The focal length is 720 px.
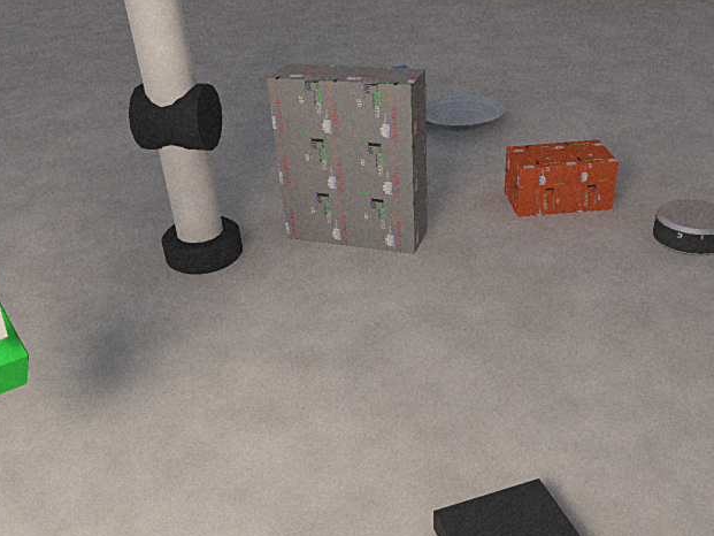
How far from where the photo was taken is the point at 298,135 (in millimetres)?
855

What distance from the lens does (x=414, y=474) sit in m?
0.586

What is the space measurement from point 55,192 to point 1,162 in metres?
0.196

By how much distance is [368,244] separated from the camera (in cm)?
90.1

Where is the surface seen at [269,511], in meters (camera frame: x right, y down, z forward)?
(-0.068, 0.190, 0.563)

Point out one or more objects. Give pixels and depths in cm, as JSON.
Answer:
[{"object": "can", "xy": [693, 227], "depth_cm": 82.9}, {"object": "box", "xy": [352, 154], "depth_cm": 84.4}]

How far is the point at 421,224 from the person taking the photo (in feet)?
2.944

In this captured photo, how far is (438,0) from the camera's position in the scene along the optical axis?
6.880 feet

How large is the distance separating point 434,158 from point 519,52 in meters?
0.603

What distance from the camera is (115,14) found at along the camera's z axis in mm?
2219

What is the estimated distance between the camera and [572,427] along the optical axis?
24.43 inches

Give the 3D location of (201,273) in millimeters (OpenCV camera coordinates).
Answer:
(-187, 6, 872)

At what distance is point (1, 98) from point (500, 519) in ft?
4.751

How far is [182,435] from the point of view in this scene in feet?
2.105

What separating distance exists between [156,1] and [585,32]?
1.250m

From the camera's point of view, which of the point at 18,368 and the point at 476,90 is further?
the point at 476,90
